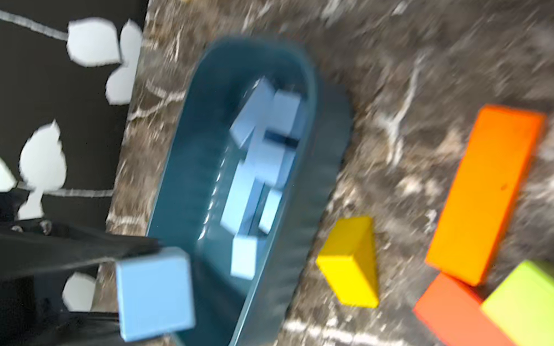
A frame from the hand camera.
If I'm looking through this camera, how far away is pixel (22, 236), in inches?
around 5.8 in
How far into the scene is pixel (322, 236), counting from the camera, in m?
around 0.308 m
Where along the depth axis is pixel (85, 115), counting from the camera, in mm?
around 608 mm
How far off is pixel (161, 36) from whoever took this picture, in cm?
around 55.4 cm
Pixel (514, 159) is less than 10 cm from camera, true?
no
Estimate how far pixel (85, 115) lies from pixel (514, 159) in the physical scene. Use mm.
around 609 mm
